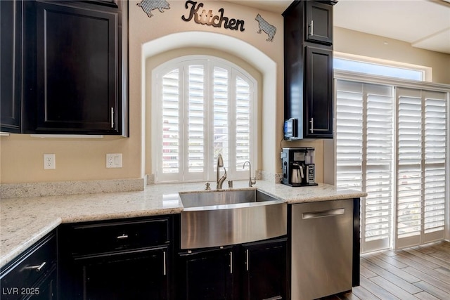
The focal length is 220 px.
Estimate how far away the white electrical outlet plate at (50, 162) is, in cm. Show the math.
Opposite edges: (49, 153), (49, 169)
True size ~ 12.9 cm
Size in pixels = 169 - 153 = 16 px
Depth = focal length * true size / size in pixels = 220 * 12.9 / 16 = 177.4 cm
